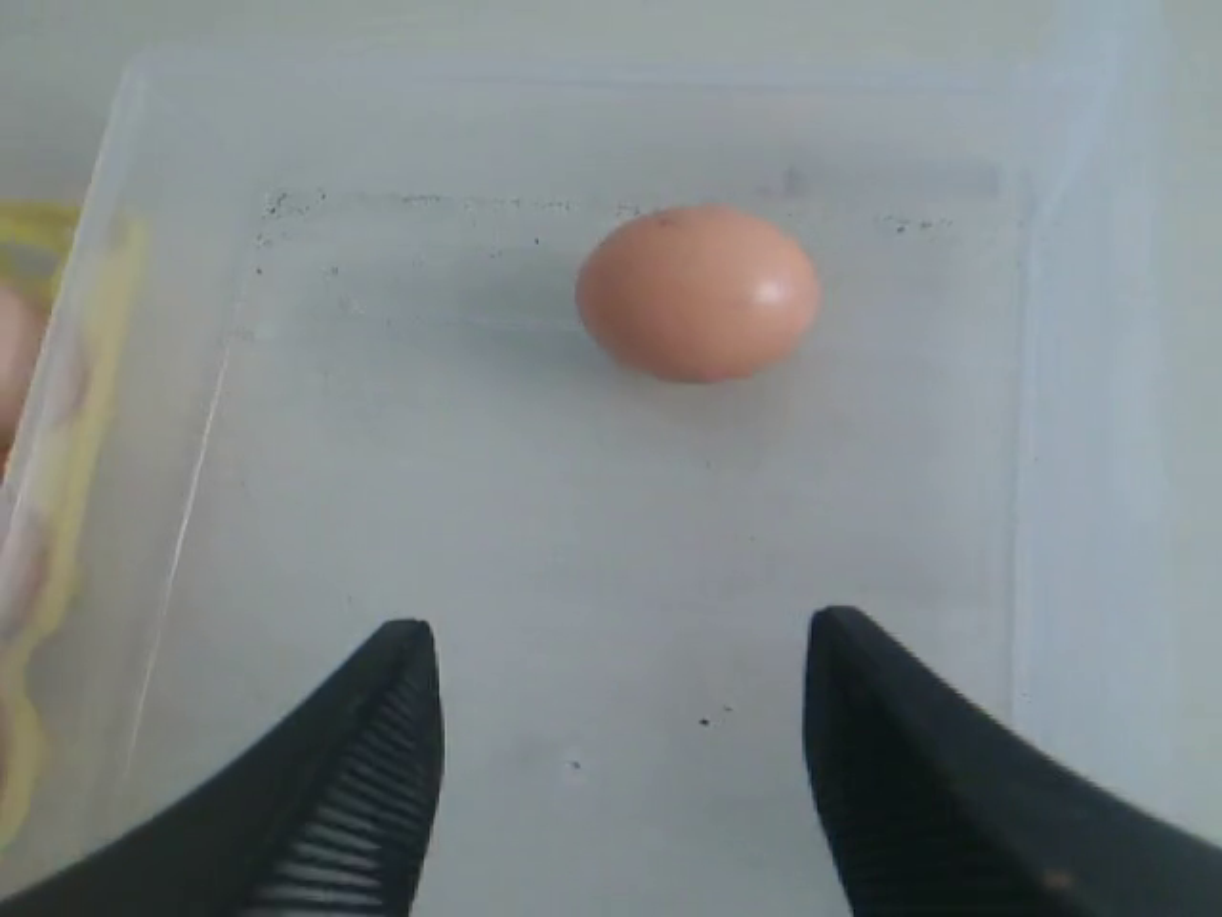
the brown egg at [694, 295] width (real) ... 0.04 m.
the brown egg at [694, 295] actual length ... 0.06 m.
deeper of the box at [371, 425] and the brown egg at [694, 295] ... The box.
